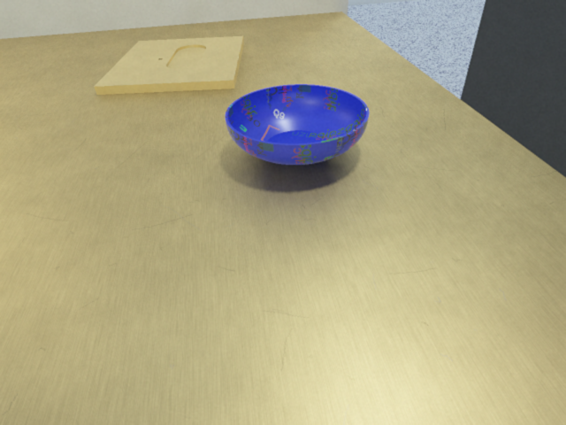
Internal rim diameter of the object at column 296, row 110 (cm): 12 centimeters
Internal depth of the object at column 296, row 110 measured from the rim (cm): 3 centimeters
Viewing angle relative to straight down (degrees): 52°
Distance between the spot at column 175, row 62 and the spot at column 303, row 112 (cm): 25 centimeters
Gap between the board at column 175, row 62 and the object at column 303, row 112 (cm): 11 centimeters
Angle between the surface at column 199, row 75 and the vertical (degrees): 90°
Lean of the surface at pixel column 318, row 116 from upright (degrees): 56°
